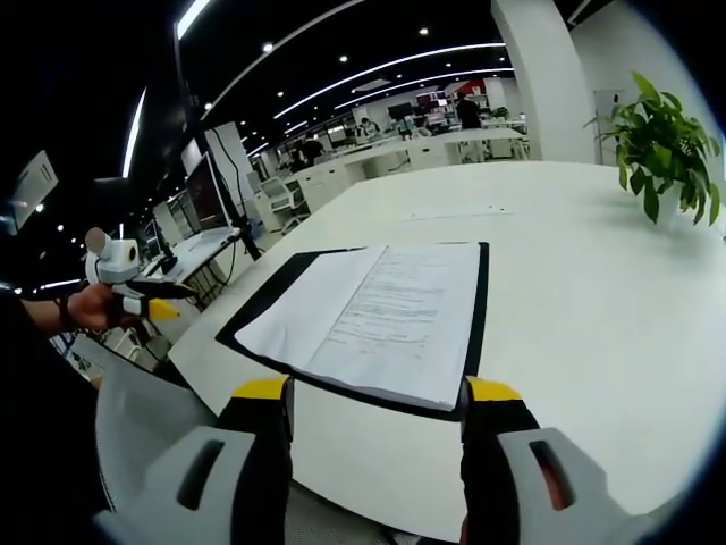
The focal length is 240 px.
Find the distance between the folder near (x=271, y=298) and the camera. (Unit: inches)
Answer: 19.0in
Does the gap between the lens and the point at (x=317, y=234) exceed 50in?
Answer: no
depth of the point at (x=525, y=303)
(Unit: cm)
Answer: 26.6cm
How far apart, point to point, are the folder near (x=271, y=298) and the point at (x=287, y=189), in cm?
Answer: 300.3cm
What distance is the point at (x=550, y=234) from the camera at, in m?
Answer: 0.362m
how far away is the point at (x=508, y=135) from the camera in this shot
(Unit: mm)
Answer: 1763mm
